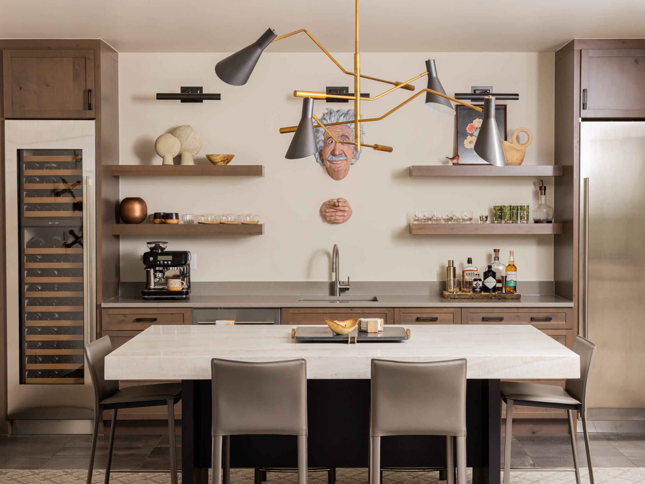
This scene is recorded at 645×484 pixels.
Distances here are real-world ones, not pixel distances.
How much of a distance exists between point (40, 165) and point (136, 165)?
2.04 feet

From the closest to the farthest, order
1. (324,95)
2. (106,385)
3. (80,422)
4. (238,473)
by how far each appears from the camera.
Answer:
1. (324,95)
2. (106,385)
3. (238,473)
4. (80,422)

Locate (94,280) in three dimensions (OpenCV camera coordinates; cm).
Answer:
(-157, 27, 382)

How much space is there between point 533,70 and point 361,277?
6.77 feet

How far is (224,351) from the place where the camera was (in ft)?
7.66

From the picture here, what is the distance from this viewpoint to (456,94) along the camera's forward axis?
408 cm

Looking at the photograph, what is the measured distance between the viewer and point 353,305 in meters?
3.75

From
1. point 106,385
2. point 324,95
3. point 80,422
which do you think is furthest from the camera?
point 80,422

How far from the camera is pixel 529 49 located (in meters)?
4.07

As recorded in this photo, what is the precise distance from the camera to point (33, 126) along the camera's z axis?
381 centimetres

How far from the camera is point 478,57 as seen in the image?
4169 millimetres

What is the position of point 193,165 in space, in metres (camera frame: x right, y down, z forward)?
(-0.93, -0.55, 4.00)

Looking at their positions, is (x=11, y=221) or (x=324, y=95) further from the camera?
(x=11, y=221)

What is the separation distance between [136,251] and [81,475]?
166 centimetres

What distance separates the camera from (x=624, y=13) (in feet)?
10.9

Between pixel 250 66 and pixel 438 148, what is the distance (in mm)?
2419

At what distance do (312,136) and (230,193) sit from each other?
1.98 meters

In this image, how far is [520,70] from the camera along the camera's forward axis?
13.7 ft

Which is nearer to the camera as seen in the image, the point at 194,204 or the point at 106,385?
the point at 106,385

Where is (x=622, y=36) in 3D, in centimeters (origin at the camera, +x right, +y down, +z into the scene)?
(205, -141, 371)

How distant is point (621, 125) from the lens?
12.3 feet

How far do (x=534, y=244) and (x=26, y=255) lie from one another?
12.1 feet

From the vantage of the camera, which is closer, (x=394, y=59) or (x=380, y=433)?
(x=380, y=433)
